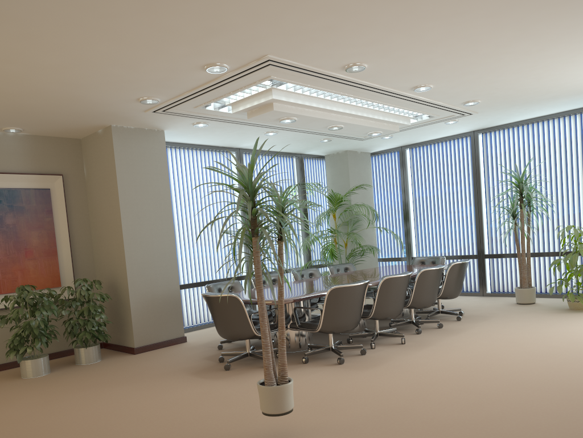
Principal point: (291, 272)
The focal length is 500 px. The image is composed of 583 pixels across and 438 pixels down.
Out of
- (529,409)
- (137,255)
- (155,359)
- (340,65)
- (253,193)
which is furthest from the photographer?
(137,255)

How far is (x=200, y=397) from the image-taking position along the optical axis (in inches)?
181

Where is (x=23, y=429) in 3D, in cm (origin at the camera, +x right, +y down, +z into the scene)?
(-221, 129, 414)

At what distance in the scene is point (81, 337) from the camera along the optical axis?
244 inches

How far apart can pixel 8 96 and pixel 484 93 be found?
5.58 metres

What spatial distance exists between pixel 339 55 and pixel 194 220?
443 centimetres

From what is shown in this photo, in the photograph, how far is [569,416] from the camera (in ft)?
11.4

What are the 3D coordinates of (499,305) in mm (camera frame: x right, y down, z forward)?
(3405, 539, 8238)

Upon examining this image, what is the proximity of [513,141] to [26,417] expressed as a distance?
333 inches

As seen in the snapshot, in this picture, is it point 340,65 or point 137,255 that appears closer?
point 340,65

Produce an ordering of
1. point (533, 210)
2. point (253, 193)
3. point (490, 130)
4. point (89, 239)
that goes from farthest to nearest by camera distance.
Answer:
point (490, 130), point (533, 210), point (89, 239), point (253, 193)

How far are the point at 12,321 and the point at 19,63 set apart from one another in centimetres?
312

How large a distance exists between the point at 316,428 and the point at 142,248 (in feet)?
13.6

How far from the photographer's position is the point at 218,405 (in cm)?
433

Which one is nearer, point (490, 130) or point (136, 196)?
point (136, 196)

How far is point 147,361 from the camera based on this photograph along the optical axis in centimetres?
625

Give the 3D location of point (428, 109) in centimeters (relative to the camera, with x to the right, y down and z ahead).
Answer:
(196, -232, 716)

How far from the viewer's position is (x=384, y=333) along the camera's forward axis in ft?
20.4

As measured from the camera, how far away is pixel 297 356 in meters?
5.87

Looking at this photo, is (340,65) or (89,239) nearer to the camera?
(340,65)

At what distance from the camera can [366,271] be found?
26.1 ft

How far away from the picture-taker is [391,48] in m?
4.62

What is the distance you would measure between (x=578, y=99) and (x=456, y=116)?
5.58ft
